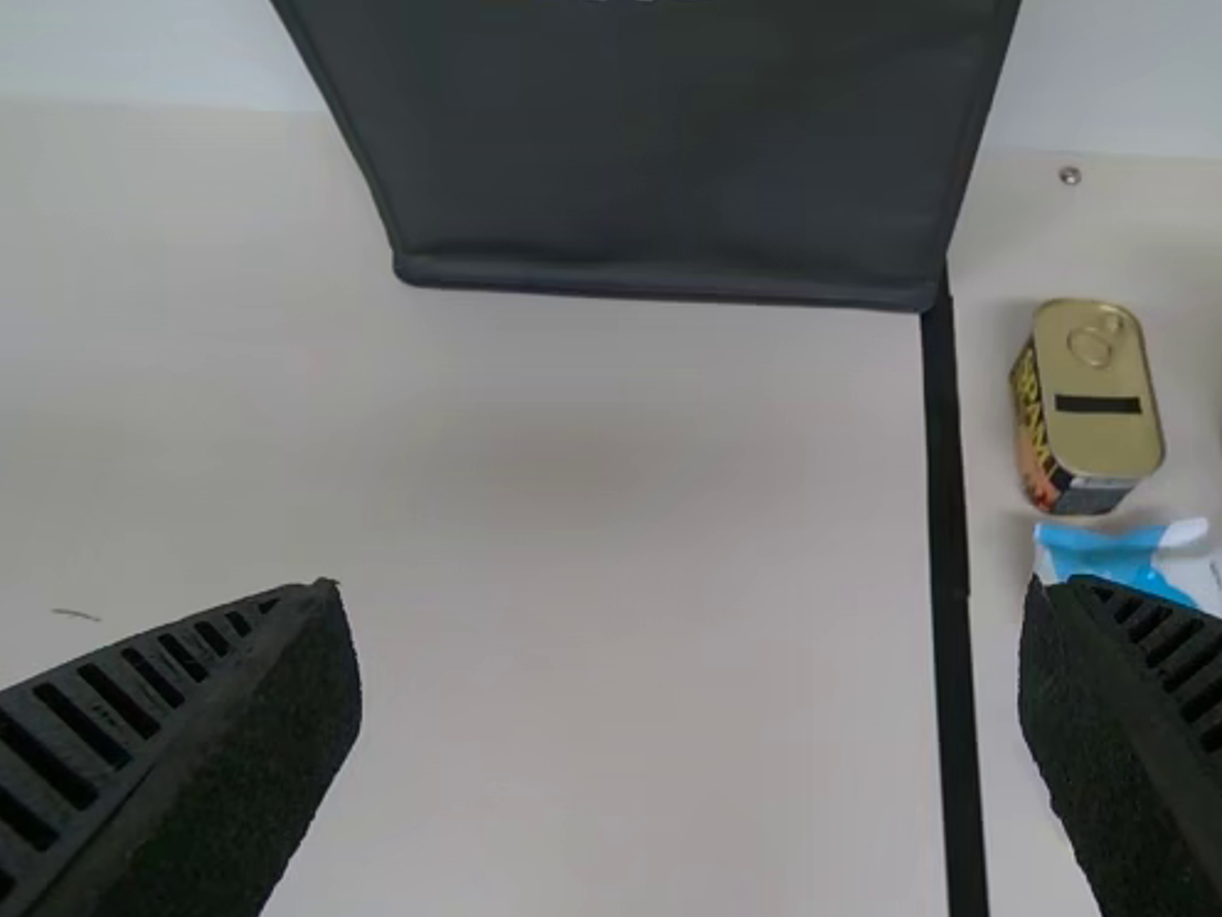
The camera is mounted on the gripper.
1. In this image, is the SPAM can at (1087, 415) narrower than 50mm? Return a boolean.
false
